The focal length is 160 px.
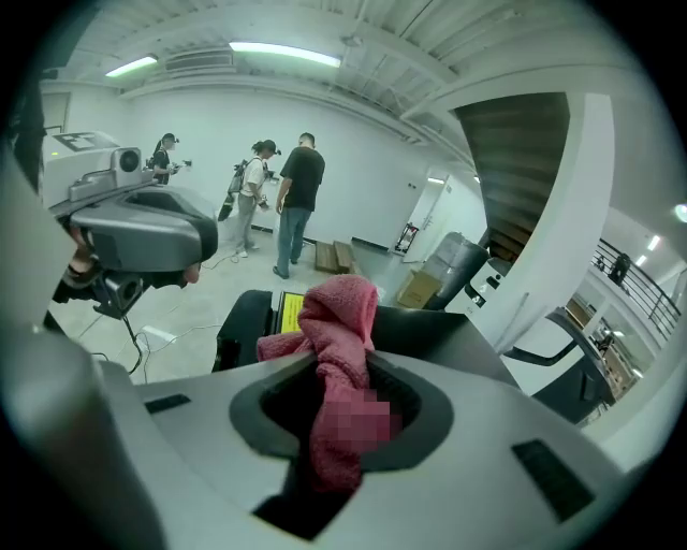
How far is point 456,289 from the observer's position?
6.210ft

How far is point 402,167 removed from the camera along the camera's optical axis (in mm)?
2662

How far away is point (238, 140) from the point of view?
2.012m

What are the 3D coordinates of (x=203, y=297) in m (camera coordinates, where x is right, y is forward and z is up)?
(-1.445, 1.408, -0.274)

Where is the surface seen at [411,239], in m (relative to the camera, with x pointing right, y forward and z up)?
(1.648, 3.544, 0.743)

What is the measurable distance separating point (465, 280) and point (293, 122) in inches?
138.04

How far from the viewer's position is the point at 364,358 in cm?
9.2

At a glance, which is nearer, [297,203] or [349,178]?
[297,203]

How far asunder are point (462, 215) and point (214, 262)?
4739 mm

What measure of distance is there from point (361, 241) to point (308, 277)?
1.590 meters

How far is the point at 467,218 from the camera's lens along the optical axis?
10.160 ft

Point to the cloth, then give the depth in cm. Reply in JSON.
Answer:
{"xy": [340, 323], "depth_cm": 10.3}

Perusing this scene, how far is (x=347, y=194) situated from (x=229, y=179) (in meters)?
2.168

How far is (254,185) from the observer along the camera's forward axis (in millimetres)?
1709

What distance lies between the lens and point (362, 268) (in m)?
2.585

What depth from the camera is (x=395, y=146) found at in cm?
244.2

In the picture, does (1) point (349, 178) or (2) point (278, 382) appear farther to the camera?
(1) point (349, 178)

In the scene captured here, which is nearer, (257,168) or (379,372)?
(379,372)
